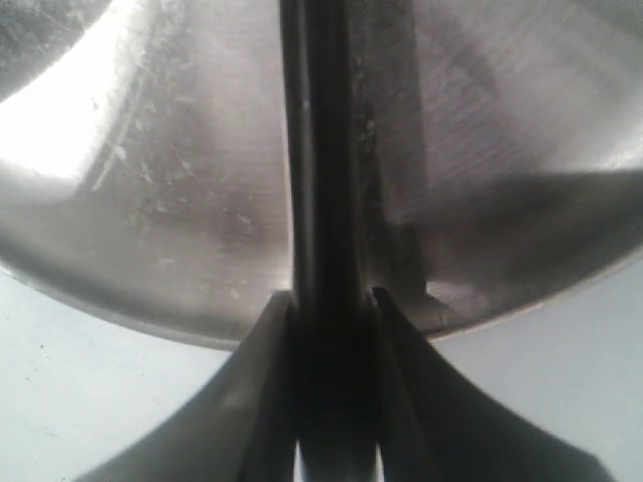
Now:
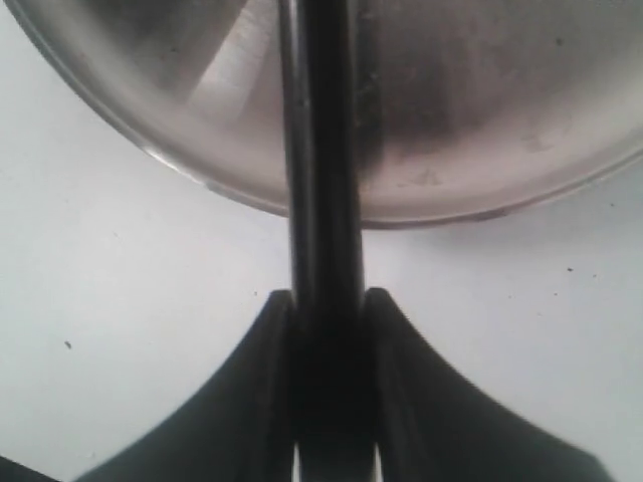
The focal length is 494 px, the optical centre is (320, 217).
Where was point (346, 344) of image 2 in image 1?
moved
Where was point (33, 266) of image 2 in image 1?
out of view
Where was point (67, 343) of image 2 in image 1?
out of view
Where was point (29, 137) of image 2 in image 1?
out of view
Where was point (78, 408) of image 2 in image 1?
out of view
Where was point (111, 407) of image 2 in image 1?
out of view
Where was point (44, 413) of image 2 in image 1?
out of view
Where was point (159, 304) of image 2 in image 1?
out of view
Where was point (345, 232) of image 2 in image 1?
moved
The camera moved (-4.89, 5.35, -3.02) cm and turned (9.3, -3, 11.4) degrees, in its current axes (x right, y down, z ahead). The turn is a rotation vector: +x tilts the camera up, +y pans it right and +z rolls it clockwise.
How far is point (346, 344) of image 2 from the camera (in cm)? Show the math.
In image 1: it moved, so can't triangulate
Estimated depth: about 10.3 cm
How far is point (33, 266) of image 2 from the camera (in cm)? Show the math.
In image 1: out of view, so can't triangulate
Estimated depth: about 21.7 cm
